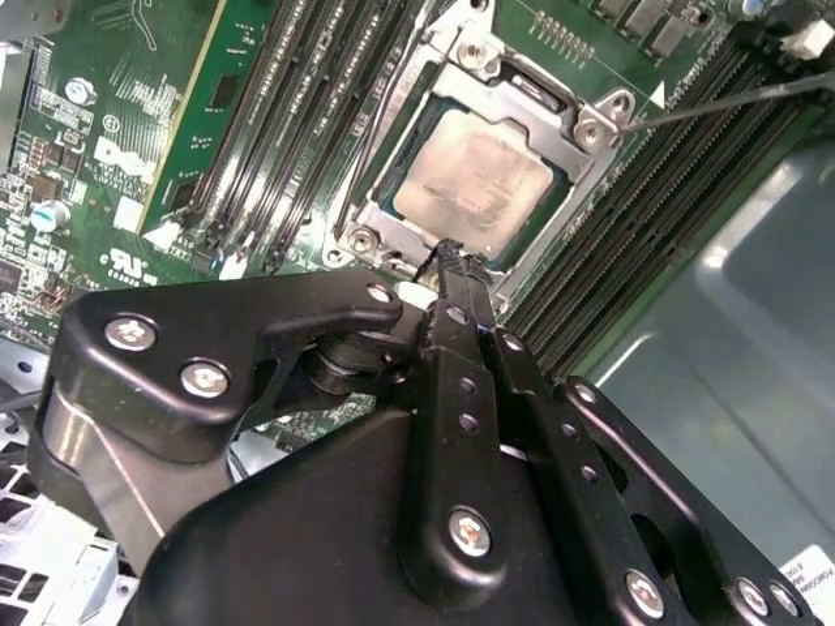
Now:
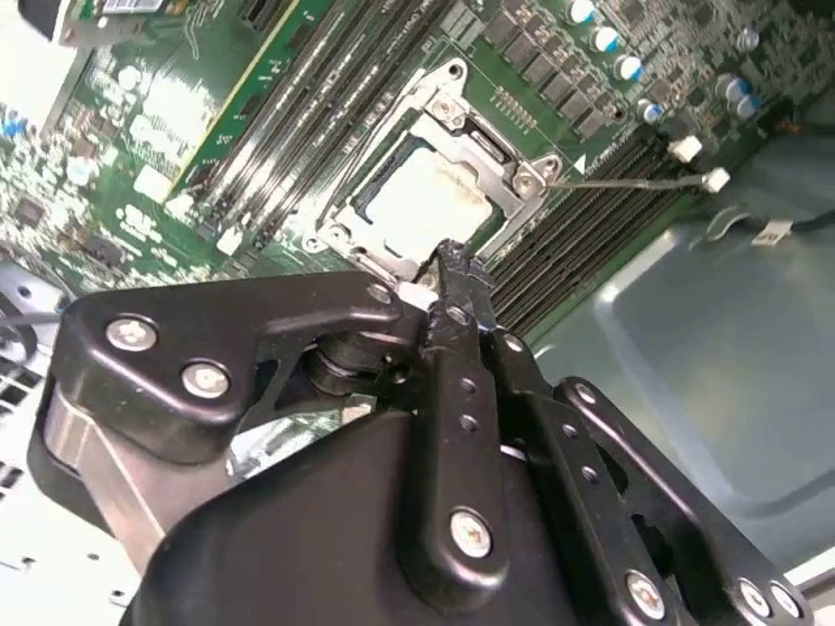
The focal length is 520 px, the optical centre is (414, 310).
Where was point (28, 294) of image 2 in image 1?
[28, 368]
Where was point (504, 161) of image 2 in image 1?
[559, 108]
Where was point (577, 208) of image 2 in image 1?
[660, 154]
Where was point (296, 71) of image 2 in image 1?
[277, 40]
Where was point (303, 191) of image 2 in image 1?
[312, 193]
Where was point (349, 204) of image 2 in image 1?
[370, 199]
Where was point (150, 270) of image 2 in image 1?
hidden
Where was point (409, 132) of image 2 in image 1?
[431, 93]
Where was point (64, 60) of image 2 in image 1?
out of view
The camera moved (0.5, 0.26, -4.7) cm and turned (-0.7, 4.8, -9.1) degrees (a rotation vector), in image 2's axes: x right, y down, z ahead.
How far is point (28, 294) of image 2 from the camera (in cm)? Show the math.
In image 1: (28, 368)
Lens distortion: small
Corrected for the turn = (28, 368) rotated by (0.7, -4.8, 9.1) degrees = (-48, 296)
Disparity in x = -48 - 28 = -76 px
Pixels from centre = -48 - 414 = -462 px
Depth = (focal length · move right - pixels from centre · move ahead) / disparity = (520 · 0.5 - (-462) · (-4.7)) / (-76) = (260 - 2171.4) / (-76) = -1911.4 / (-76) = 25.2 cm
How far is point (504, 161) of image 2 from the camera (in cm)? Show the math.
In image 1: (559, 108)
Lens distortion: small
Corrected for the turn = (559, 108) rotated by (0.7, -4.8, 9.1) degrees = (544, 127)
Disparity in x = 544 - 504 = 40 px
Pixels from centre = 544 - 414 = 130 px
Depth = (focal length · move right - pixels from centre · move ahead) / disparity = (520 · 0.5 - 130 · (-4.7)) / 40 = (260 - (-611)) / 40 = 871 / 40 = 21.8 cm
